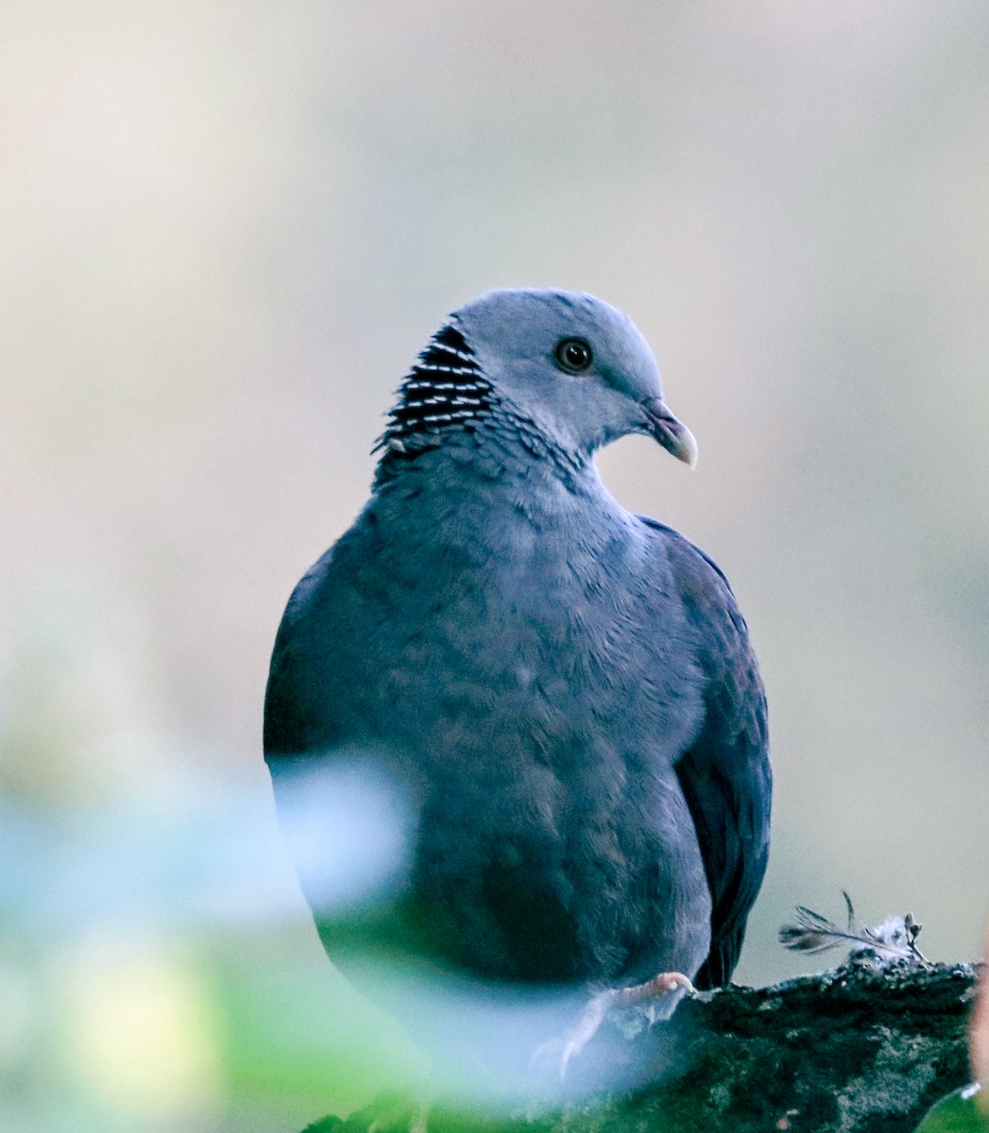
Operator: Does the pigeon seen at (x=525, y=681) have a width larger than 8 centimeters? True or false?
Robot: true
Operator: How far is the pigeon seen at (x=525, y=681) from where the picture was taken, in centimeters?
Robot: ~60.0 centimeters
